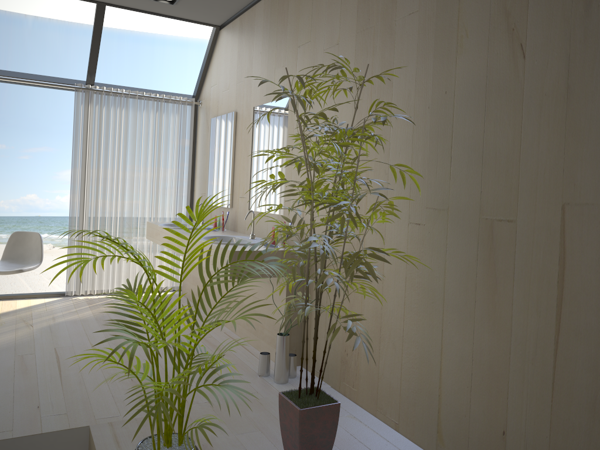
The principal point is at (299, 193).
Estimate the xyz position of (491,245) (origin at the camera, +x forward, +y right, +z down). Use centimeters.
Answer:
(211, 78, 21)

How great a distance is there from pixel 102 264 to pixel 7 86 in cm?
1398

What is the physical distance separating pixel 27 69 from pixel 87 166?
10.7 metres

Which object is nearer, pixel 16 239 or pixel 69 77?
pixel 16 239

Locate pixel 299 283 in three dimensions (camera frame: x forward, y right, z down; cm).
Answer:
(314, 0, 54)

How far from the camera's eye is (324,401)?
2.22m

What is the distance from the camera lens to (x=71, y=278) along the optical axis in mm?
5054

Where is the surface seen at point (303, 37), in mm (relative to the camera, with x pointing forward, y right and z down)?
(3600, 26, -1083)

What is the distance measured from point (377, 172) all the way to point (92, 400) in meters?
1.94

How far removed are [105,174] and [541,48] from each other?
4.33m

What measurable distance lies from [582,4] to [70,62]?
14902mm

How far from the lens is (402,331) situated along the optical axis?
2562mm

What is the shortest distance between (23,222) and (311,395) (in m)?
14.0

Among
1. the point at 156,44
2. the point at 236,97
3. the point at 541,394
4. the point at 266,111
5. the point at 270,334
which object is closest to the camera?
the point at 541,394

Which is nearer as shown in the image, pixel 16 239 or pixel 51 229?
pixel 16 239

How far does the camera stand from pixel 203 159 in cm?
548

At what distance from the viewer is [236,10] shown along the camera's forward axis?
4669 mm

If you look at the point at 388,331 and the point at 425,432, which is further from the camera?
the point at 388,331

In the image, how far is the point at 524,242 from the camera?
1967mm

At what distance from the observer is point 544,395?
1.87 metres

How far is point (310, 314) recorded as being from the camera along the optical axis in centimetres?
337

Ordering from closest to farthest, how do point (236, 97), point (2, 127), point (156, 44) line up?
point (236, 97) → point (2, 127) → point (156, 44)

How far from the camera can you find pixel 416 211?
2.51 metres
